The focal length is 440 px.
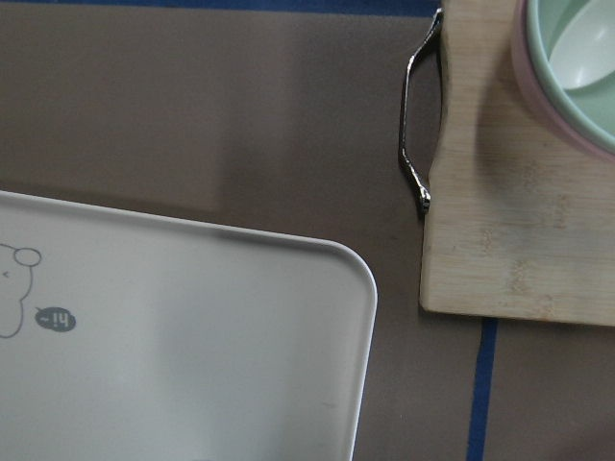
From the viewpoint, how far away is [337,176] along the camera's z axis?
272mm

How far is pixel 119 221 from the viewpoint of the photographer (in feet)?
0.932

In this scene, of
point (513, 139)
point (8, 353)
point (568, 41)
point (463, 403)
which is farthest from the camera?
point (8, 353)

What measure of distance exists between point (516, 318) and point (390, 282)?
7.5 cm

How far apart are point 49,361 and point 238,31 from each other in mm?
247

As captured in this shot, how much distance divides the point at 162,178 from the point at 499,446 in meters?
0.268

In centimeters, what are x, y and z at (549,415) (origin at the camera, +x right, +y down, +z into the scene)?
(14.6, 11.3, 26.9)

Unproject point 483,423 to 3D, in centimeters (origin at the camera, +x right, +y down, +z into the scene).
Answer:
(10.8, 11.9, 27.3)

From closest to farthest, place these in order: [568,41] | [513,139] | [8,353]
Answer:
[568,41], [513,139], [8,353]

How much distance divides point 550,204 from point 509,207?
0.073 ft

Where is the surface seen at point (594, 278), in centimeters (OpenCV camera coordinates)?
(16.3, 2.8, 25.3)

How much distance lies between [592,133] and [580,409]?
0.178m

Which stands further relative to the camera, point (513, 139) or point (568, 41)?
point (513, 139)

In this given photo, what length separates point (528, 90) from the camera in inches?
8.00

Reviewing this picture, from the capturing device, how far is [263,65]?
10.71 inches

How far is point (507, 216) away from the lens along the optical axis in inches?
10.01

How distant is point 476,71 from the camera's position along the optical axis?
0.250m

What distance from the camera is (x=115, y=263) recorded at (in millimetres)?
288

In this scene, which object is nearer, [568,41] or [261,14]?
[568,41]

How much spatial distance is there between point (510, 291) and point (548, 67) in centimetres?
12.9

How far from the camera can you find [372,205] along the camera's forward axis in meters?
0.271

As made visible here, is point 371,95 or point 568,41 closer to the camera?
point 568,41

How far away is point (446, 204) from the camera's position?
0.257m
